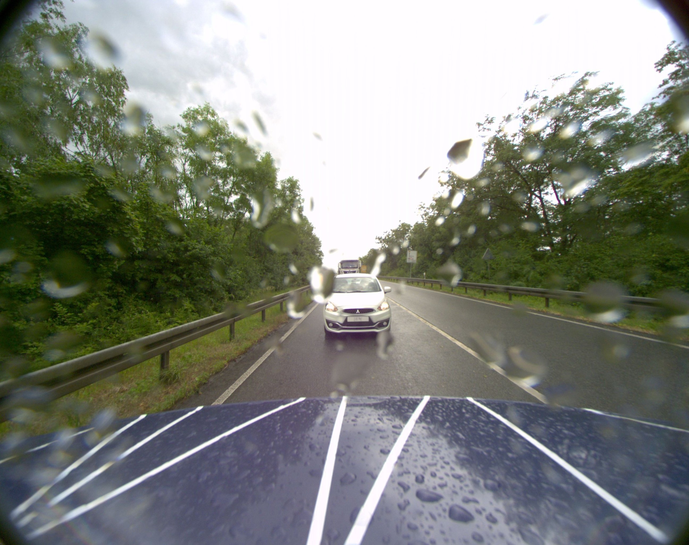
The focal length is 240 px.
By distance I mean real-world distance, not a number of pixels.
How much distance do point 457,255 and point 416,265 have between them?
12.0 m

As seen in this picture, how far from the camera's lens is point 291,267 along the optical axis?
86.3 ft

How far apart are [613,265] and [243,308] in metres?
15.5

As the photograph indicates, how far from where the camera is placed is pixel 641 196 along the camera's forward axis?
8.72 m

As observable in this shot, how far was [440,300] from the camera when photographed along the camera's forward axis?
12911 millimetres

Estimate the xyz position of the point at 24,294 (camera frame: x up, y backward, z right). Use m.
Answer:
(-0.36, -4.54, -6.04)

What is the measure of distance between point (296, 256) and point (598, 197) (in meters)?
23.8

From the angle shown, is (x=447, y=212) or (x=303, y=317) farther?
(x=447, y=212)

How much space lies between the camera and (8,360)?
4.36 meters

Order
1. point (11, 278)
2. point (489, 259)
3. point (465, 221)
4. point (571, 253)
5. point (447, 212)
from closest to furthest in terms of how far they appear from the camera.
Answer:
1. point (11, 278)
2. point (571, 253)
3. point (489, 259)
4. point (447, 212)
5. point (465, 221)

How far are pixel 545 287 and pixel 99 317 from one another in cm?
1688

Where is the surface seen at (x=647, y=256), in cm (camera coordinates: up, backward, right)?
(59, -746, 930)

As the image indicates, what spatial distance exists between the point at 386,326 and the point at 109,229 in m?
7.62

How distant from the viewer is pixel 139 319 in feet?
21.2

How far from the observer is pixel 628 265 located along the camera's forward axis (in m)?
8.74

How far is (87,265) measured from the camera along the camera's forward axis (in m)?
6.18

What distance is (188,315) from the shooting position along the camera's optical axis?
7.48m

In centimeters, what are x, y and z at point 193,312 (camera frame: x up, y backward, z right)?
(-139, -908, -572)

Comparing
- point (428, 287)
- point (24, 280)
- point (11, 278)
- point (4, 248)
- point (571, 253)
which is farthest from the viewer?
point (428, 287)

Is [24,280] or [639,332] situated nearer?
[24,280]

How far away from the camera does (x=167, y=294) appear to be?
28.0ft

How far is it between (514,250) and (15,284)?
727 inches
